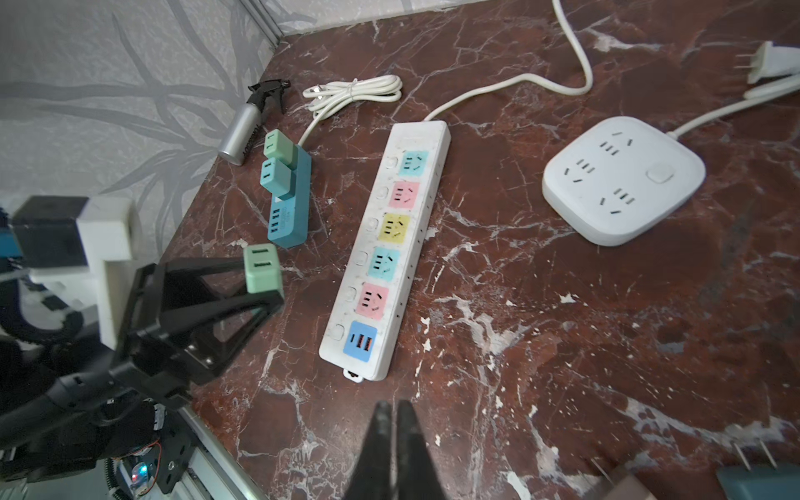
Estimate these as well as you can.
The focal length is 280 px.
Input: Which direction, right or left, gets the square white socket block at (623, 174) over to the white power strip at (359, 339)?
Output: left
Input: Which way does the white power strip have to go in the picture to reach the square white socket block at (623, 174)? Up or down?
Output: up
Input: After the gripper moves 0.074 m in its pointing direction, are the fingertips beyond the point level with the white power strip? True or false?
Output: false
